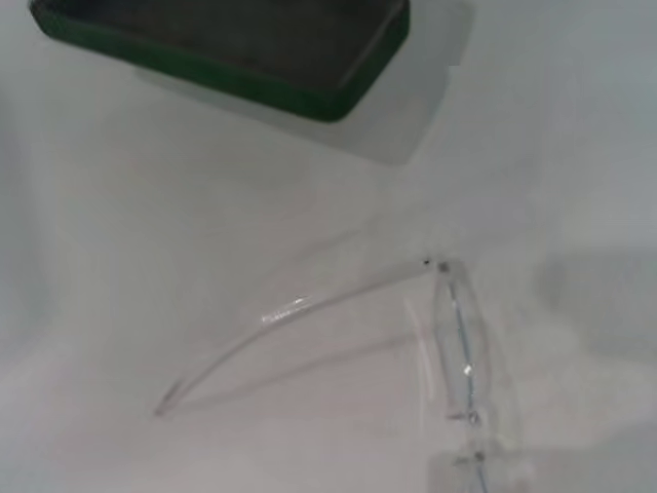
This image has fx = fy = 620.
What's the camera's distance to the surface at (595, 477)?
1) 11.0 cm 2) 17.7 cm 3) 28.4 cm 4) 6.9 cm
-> 3
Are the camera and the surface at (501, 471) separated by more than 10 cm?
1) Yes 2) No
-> 1
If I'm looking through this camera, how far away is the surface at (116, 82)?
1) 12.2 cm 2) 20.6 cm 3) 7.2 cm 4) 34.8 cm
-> 4
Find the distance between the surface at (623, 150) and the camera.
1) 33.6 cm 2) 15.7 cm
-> 1
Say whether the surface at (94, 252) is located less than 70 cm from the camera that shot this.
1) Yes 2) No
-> 1
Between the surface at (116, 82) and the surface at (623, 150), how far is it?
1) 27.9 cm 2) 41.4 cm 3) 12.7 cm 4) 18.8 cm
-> 1
